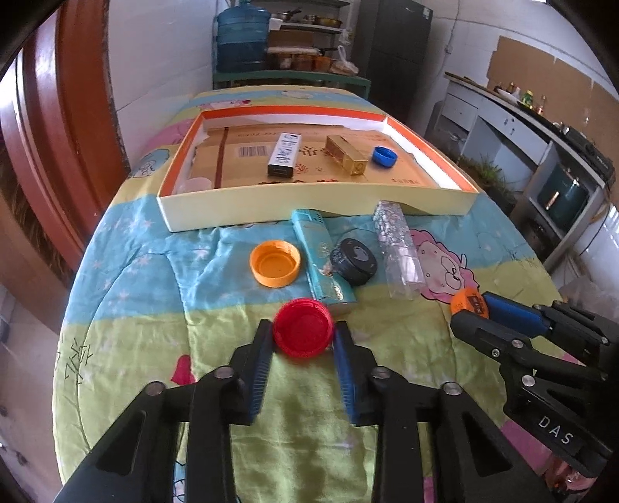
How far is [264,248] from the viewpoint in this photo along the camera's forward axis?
150 millimetres

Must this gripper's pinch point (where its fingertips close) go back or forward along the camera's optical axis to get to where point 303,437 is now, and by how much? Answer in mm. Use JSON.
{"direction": "back", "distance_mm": 38}

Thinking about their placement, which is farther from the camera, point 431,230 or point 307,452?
point 431,230

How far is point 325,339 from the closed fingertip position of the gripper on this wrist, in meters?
0.018

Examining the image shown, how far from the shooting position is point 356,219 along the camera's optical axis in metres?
0.189

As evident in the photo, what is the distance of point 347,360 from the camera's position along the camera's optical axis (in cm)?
8.9

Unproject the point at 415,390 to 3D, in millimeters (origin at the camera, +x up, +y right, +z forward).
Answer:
(-45, 40, 71)

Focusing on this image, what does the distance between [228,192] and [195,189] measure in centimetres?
5.9

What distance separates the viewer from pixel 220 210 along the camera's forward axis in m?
0.157

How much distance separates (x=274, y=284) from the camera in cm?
14.0

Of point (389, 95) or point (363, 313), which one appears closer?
point (363, 313)

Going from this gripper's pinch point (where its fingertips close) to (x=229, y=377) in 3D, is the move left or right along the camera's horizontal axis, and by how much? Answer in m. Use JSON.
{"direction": "left", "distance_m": 0.026}

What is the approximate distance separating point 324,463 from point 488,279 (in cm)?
19.3

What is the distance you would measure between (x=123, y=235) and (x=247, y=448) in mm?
179

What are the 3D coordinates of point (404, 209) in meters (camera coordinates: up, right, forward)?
(0.049, 0.089, 0.198)

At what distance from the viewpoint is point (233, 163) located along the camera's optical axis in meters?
0.222

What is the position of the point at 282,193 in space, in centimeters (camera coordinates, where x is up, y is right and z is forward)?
(4.9, -1.5, 15.9)

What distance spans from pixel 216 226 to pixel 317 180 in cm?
10.7

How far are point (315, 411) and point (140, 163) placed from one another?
1.052 feet

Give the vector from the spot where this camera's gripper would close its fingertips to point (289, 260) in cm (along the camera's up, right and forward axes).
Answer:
(3.7, -1.0, 2.0)

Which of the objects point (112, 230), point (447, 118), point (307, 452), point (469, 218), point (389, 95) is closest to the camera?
point (307, 452)

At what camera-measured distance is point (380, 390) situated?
0.228ft

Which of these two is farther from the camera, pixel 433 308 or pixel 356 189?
pixel 356 189

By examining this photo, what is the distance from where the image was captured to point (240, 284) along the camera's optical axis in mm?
141

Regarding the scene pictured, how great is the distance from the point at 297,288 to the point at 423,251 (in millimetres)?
109

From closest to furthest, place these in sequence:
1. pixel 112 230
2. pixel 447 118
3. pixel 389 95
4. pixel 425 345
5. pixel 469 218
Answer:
1. pixel 425 345
2. pixel 112 230
3. pixel 469 218
4. pixel 447 118
5. pixel 389 95

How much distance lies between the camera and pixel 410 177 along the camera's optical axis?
0.831ft
